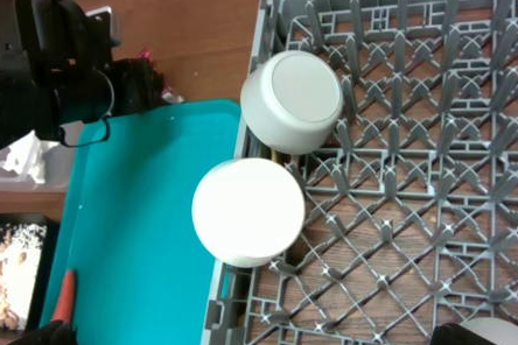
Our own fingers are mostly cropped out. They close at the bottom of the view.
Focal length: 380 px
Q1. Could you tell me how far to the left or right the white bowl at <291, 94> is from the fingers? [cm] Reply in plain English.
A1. With respect to the gripper tips, the lateral displacement of the white bowl at <291, 94> is 3.9 cm to the right.

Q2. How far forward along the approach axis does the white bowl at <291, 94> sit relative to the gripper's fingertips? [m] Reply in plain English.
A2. The approach-axis offset between the TCP and the white bowl at <291, 94> is 0.335 m.

